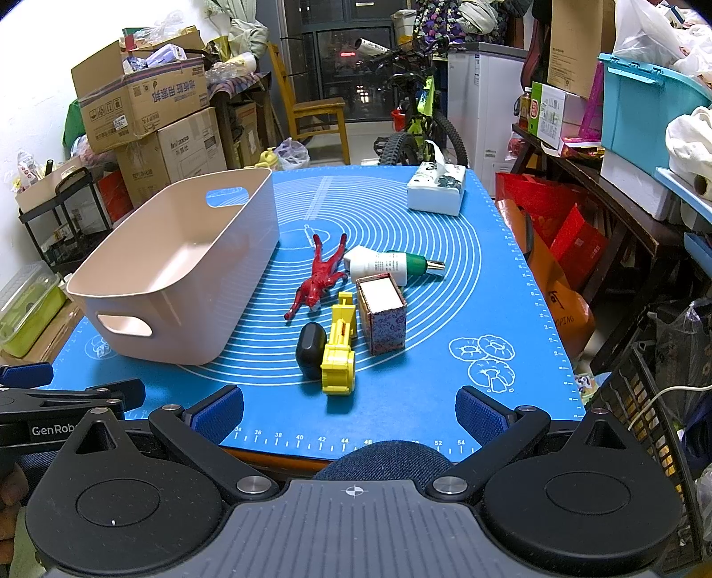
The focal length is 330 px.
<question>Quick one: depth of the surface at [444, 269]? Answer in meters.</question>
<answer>Maybe 0.407 meters.</answer>
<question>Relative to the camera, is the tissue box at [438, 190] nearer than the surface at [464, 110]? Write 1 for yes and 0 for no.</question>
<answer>1</answer>
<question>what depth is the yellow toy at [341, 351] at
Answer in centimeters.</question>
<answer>Close to 28.5 centimeters.</answer>
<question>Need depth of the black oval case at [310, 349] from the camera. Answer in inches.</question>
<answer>Roughly 11.5 inches.</answer>
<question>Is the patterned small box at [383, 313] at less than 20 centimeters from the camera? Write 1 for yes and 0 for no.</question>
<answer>0</answer>
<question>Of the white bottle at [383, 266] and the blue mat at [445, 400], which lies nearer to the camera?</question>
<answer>The blue mat is in front.</answer>
